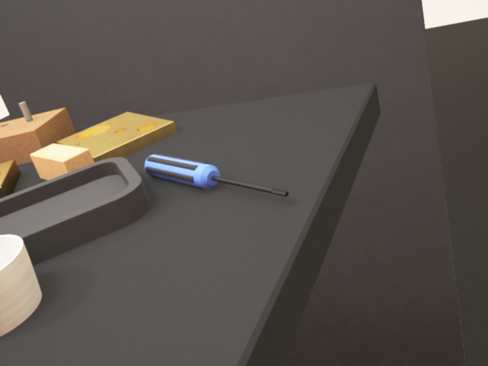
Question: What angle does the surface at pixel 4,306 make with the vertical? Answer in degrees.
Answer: 6

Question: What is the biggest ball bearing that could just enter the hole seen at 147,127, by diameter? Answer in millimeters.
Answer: 19

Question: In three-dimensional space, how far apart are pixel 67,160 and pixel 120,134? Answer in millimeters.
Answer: 79

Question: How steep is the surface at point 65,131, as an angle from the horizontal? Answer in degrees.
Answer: 90

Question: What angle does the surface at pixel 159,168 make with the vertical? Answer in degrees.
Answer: 37

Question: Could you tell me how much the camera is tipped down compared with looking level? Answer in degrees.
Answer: 23

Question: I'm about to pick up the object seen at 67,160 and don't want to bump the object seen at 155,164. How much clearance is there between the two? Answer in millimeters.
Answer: 58

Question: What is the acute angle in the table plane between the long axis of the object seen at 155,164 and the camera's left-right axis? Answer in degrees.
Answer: 47

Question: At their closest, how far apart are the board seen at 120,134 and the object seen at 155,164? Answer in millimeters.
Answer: 69

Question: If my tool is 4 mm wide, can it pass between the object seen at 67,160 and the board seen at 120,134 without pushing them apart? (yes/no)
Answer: Yes

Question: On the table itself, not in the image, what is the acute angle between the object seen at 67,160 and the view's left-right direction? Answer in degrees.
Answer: 44

